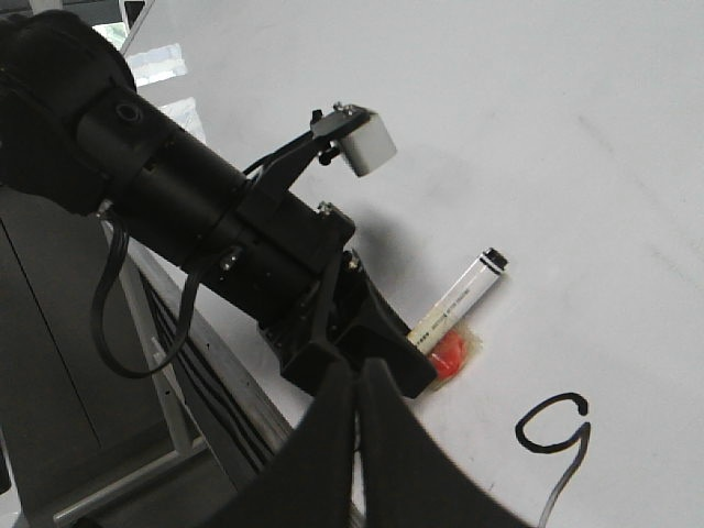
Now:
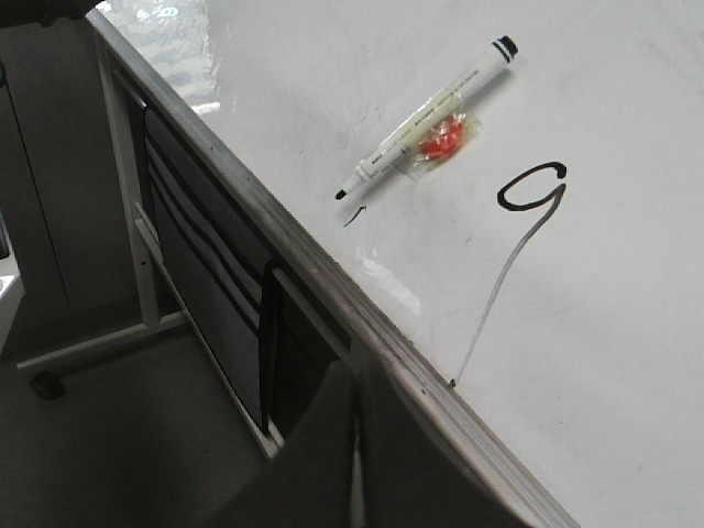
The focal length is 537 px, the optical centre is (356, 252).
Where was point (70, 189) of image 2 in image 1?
[86, 336]
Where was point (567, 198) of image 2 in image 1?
[594, 442]
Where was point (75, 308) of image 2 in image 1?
[105, 447]
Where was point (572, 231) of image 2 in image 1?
[608, 487]
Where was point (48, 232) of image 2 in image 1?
[70, 380]
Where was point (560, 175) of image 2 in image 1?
[581, 411]
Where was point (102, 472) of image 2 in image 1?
out of view
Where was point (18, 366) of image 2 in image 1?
[55, 518]
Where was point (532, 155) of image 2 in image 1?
[546, 381]
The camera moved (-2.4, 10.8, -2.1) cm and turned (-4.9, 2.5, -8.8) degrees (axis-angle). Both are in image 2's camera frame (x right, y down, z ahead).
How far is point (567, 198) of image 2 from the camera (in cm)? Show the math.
Match in image 1: (594, 442)
Lens distortion: small
Without the rotation = (594, 442) rotated by (4.9, -2.5, 8.8) degrees = (534, 420)
Shift in y = 420 - 198 = 222 px
Pixels from centre = 420 - 252 = 168 px
Depth = (focal length * move down - pixels from centre * move ahead) / shift = (537 * 10.8 - 168 * (-2.1)) / 222 = (5799.6 - (-352.8)) / 222 = 6152.4 / 222 = 27.7 cm
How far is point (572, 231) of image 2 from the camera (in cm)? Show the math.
Match in image 1: (608, 487)
Lens distortion: small
Without the rotation = (608, 487) rotated by (4.9, -2.5, 8.8) degrees = (539, 462)
Shift in y = 462 - 231 = 231 px
Pixels from centre = 462 - 252 = 210 px
Depth = (focal length * move down - pixels from centre * move ahead) / shift = (537 * 10.8 - 210 * (-2.1)) / 231 = (5799.6 - (-441)) / 231 = 6240.6 / 231 = 27.0 cm
